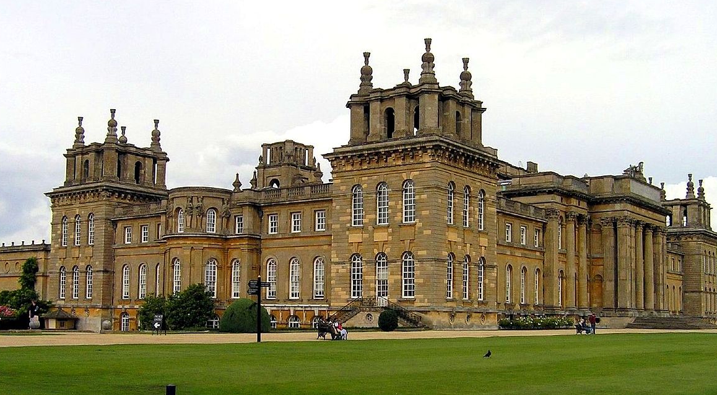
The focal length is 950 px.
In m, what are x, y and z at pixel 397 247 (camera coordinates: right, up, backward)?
(2.20, -2.77, -53.39)

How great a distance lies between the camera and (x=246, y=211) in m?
63.8

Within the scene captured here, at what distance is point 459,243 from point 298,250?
40.6 ft

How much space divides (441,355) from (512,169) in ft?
173

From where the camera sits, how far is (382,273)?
2138 inches

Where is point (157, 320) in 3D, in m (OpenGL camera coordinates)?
(-9.95, -6.07, -47.35)

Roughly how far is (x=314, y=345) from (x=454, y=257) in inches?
928

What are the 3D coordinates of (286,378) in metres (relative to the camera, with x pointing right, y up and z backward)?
(-1.37, -3.46, -18.25)

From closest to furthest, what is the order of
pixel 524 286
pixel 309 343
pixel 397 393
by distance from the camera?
pixel 397 393, pixel 309 343, pixel 524 286

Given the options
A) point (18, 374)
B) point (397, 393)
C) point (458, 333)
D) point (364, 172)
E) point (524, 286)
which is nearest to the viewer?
point (397, 393)

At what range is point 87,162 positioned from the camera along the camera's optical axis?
73.1 meters

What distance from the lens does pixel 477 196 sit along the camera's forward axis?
56156 mm

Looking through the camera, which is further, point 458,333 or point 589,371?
point 458,333

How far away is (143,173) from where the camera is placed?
74.5 meters

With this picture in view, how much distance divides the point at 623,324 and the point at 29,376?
5856cm

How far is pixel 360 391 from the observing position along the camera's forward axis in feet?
52.6

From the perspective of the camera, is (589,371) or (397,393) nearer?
(397,393)

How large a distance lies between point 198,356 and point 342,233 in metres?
32.1

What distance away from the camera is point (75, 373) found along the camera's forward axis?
18.8m

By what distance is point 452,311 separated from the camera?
173 ft

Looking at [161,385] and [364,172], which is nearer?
[161,385]

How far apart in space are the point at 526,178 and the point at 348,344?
41.5 meters

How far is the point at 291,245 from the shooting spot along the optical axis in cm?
6239
